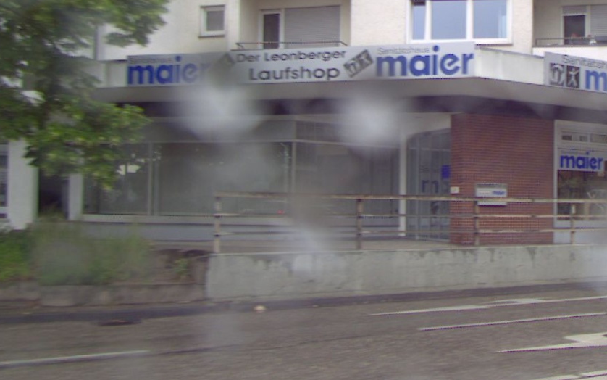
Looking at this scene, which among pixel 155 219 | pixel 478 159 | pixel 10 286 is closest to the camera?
pixel 10 286

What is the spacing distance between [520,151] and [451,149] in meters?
1.65

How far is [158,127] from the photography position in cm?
1716

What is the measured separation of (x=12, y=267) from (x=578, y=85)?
10.5m

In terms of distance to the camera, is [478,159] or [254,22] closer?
[478,159]

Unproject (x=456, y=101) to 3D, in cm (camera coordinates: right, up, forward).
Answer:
(318, 175, 1448)

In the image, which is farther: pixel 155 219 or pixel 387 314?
pixel 155 219

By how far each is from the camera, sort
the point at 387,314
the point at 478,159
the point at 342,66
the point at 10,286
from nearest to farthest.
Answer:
1. the point at 10,286
2. the point at 387,314
3. the point at 342,66
4. the point at 478,159

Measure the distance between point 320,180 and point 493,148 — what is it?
162 inches

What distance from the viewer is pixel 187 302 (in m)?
10.7

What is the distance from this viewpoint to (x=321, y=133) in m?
16.7

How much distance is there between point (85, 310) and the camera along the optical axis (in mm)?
10118

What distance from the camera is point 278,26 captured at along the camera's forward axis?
72.4 feet

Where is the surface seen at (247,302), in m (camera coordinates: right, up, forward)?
(-0.78, -1.57, 10.75)

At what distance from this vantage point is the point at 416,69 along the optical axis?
13.3 metres

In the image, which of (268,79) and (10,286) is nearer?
(10,286)

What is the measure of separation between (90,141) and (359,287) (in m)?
4.62

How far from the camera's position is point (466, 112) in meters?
14.6

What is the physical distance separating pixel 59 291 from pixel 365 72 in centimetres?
652

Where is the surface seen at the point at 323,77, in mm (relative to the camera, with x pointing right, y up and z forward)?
(418, 2101, 13971)

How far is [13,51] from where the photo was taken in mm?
11301

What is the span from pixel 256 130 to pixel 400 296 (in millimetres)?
6031

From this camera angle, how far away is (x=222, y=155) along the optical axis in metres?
17.0
